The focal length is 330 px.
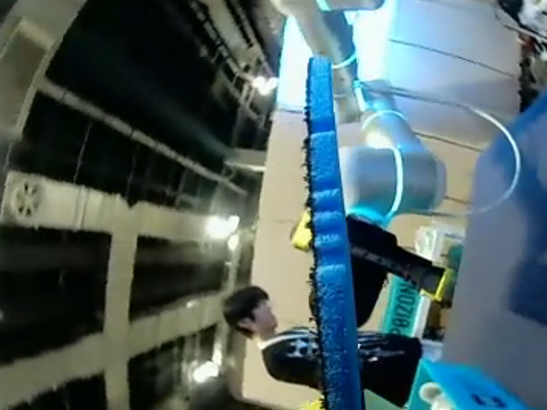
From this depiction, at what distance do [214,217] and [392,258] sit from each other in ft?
21.71

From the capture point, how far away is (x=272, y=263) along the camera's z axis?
2470 mm

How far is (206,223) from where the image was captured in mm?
6533

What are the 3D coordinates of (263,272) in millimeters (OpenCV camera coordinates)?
(-84, 520, 2503)

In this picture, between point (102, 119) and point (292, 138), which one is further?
point (102, 119)

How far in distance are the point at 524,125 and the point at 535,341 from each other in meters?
0.51

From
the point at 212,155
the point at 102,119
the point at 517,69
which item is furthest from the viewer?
the point at 212,155

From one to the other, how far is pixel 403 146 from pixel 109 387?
222.07 inches

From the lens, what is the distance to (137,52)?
4050 millimetres

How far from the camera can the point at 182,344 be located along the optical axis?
19.797 ft

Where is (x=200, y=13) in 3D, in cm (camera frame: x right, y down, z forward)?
(-141.4, -324.9, 472.7)

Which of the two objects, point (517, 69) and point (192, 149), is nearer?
point (517, 69)

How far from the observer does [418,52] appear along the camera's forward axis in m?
2.17

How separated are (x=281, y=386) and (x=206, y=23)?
5458mm

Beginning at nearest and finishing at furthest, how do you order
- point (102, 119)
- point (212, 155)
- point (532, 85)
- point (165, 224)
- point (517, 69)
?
point (532, 85) < point (517, 69) < point (102, 119) < point (165, 224) < point (212, 155)

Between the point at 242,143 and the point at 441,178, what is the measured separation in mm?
6671

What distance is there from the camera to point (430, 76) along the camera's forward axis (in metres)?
2.11

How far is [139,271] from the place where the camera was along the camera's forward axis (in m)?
5.06

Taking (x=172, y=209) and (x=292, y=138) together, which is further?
(x=172, y=209)

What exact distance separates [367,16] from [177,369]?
6.59 metres

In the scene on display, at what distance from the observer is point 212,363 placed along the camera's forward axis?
6.48 m

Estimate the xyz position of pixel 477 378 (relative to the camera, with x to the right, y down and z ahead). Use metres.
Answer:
(0.387, 0.333, 0.472)

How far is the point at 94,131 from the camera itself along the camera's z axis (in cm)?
384.6
